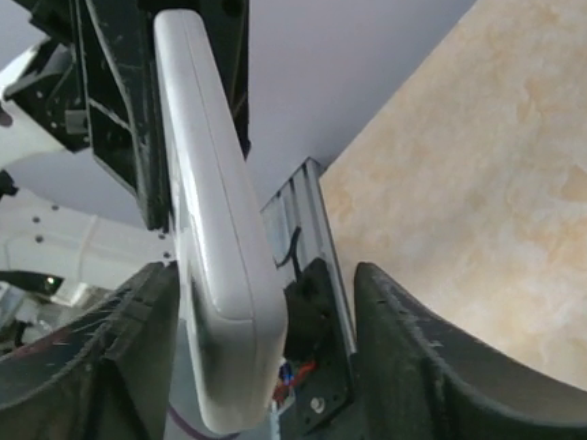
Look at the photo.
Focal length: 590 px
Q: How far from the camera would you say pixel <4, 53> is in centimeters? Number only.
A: 71.4
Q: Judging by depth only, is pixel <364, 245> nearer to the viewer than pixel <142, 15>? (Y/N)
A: N.
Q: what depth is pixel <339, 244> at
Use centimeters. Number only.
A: 67.6
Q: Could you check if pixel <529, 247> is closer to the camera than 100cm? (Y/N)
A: Y.
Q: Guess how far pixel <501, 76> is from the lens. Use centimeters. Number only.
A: 57.0
